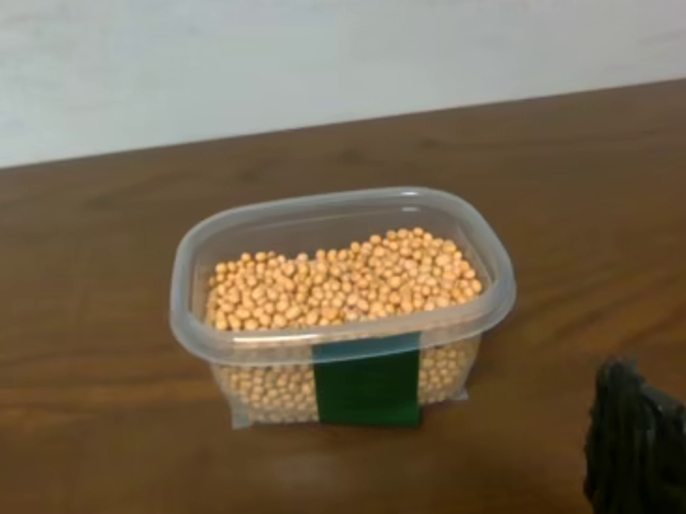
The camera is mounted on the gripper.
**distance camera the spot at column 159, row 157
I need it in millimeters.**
573 millimeters from the camera.

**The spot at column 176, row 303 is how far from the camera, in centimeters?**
27.1 centimeters from the camera.

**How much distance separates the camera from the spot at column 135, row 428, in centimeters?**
About 30.4 centimeters.

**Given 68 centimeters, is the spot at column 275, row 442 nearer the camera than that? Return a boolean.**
True

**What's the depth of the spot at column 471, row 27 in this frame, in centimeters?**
About 59.0 centimeters from the camera.

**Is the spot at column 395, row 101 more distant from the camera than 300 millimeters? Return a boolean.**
True

